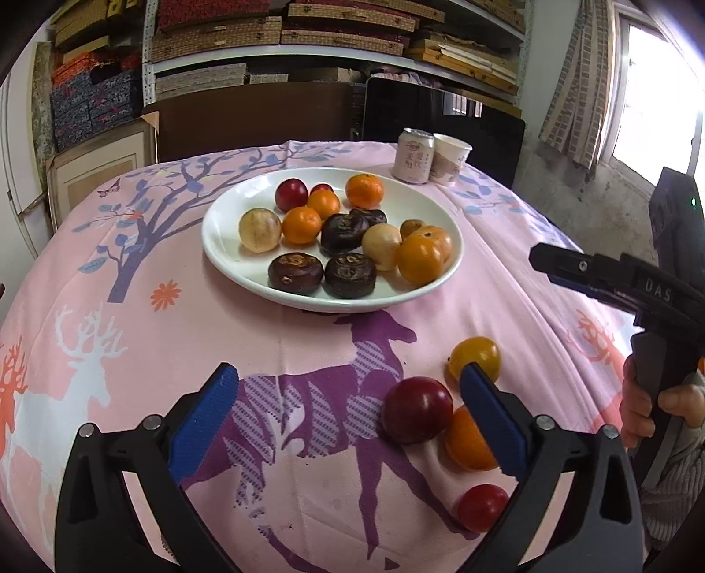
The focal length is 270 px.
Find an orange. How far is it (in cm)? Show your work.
Position in the image: (363, 190)
Endpoints: (345, 191), (384, 191)
Size in pixels = 384 − 345 = 39 px
Actual size ≈ 4.6 cm
Distance = focal length × actual size ÷ size in pixels = 270 × 4.6 ÷ 39 = 31.8 cm
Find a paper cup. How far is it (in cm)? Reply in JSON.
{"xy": [451, 152], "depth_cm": 39.4}
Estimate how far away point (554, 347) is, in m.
0.199
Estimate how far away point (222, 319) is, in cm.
19.0
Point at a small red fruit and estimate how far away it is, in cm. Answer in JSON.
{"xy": [417, 411], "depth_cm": 12.5}
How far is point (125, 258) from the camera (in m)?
0.226
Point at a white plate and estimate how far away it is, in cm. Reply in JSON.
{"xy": [402, 203], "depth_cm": 32.7}
